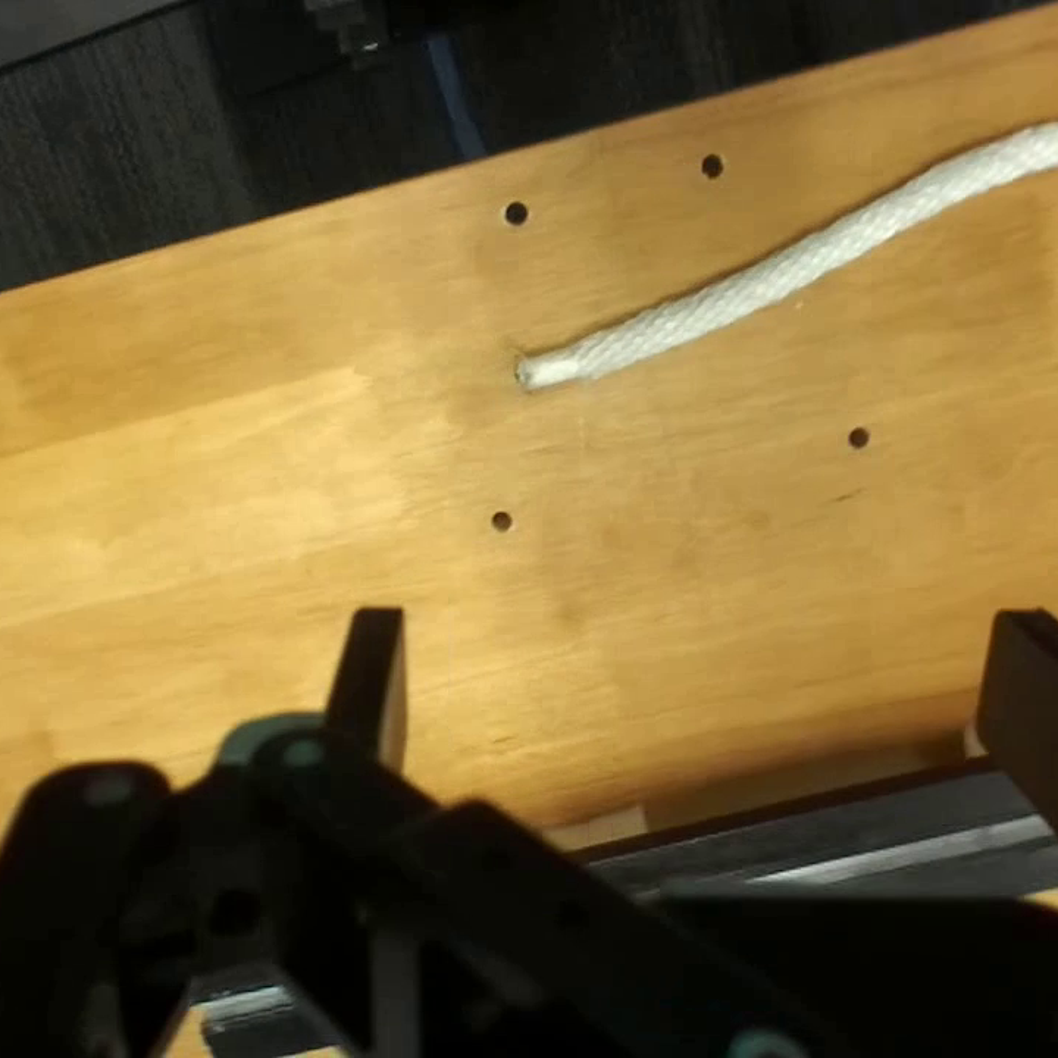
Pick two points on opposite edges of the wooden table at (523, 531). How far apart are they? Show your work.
Actual size: about 30.9 cm
Endpoints: (429, 176), (599, 814)
Size in pixels = sqrt((599 - 429)^2 + (814 - 176)^2) = 660 px
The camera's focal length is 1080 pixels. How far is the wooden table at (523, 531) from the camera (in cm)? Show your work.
Distance = focal length * actual size / size in pixels = 1080 * 30.9 / 660 = 50.6 cm
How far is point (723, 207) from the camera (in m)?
0.438
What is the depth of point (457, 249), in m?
0.447
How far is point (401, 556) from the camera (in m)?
0.493
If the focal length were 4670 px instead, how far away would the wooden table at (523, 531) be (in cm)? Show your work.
Distance = focal length * actual size / size in pixels = 4670 * 30.9 / 660 = 218.6 cm
